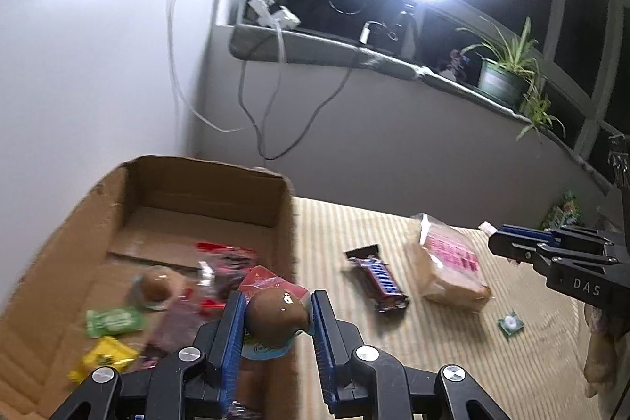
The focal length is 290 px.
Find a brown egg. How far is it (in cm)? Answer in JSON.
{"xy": [274, 316], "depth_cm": 10.8}
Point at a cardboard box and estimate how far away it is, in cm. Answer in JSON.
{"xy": [148, 212], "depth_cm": 28.7}
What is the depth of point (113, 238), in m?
0.243
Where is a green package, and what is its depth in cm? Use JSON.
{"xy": [114, 320], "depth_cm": 18.3}
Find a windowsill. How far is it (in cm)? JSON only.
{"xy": [250, 42], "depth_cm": 51.8}
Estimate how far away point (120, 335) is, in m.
0.179
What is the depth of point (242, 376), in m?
0.176
